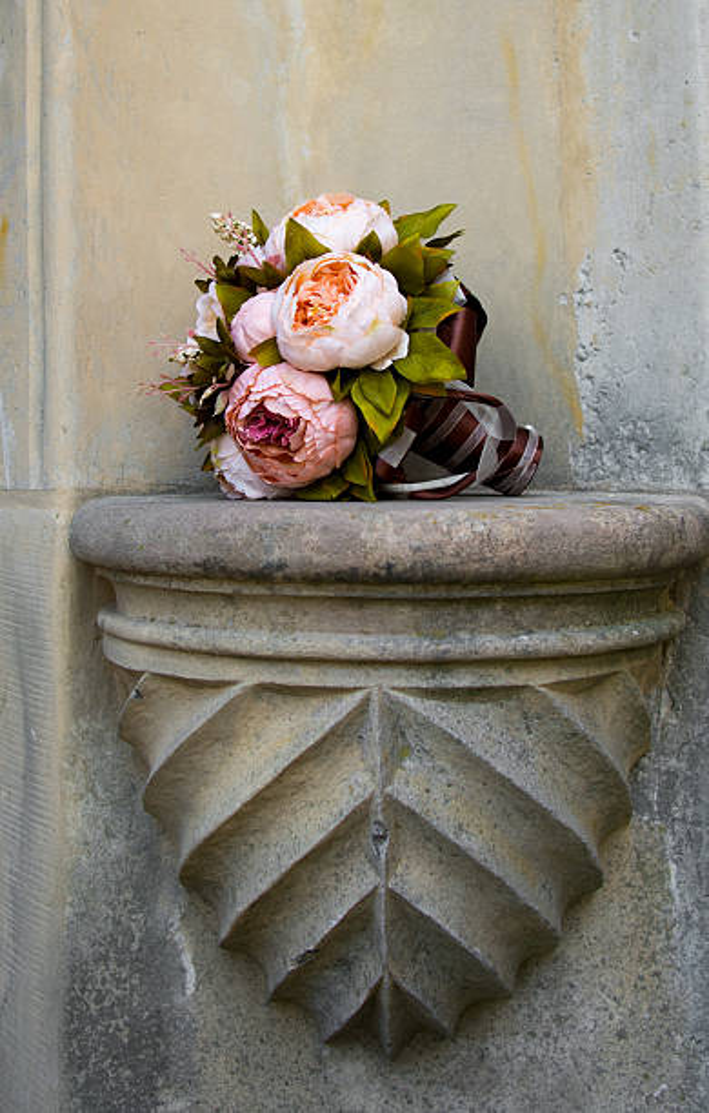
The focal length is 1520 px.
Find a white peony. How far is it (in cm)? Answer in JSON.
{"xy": [340, 315], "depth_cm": 110.8}
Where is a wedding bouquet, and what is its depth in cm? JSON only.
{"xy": [342, 360], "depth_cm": 112.9}
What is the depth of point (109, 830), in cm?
127.6
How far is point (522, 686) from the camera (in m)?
1.095
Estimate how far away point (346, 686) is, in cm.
108.2
